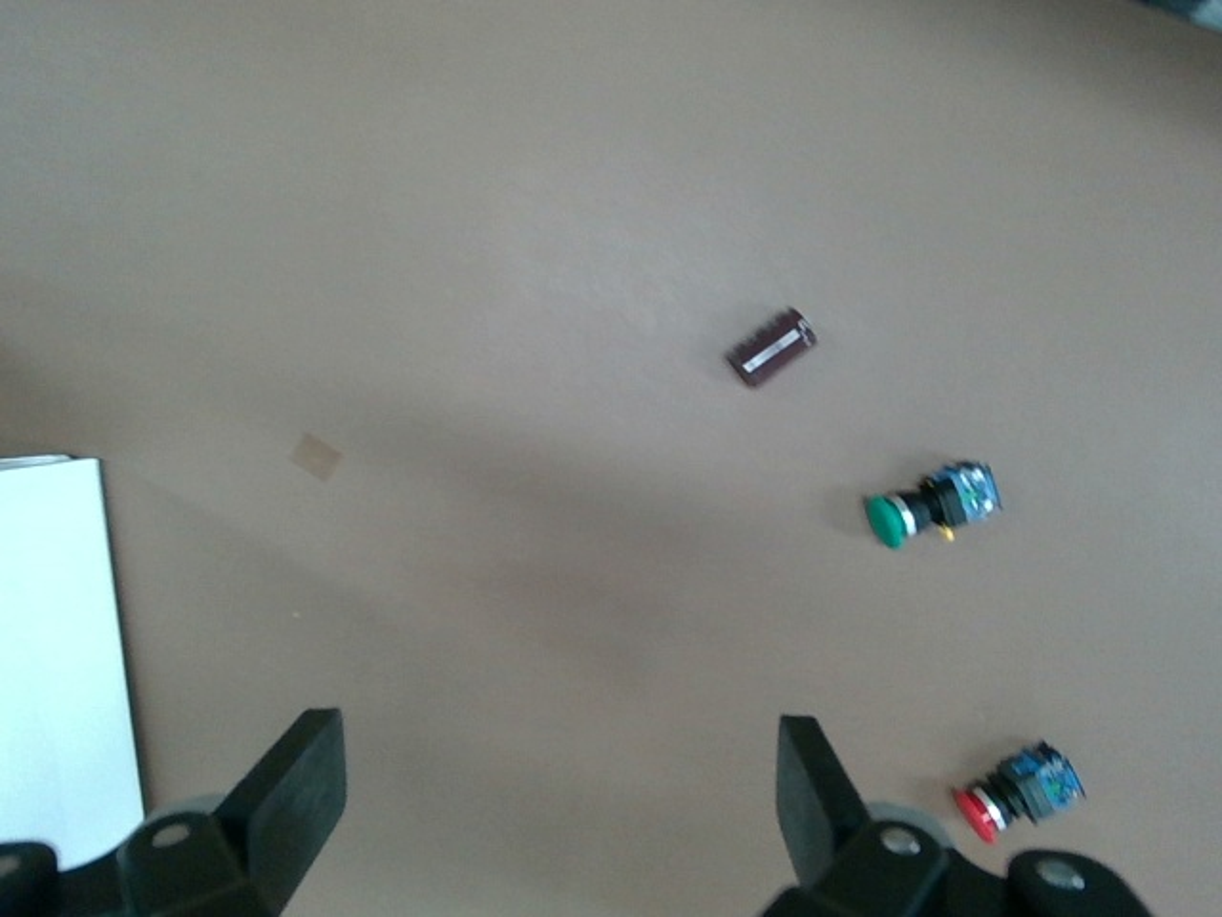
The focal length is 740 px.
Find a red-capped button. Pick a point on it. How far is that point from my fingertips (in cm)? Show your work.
Where the fingertips would meet: pixel (567, 730), depth ≈ 16.4 cm
Red-capped button: pixel (1012, 793), depth ≈ 51.9 cm
Ahead = object depth - fingertip depth = 51.9 - 16.4 = 35.5 cm
Right of the fingertips ≈ 29.2 cm
Down from the fingertips ≈ 17.6 cm
Total distance = √(ahead² + right² + down²) = √(35.5² + 29.2² + 17.6²) = 49.2 cm
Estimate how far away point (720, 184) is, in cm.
48.6
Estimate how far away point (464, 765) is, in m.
0.54
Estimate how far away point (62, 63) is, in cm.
48.0
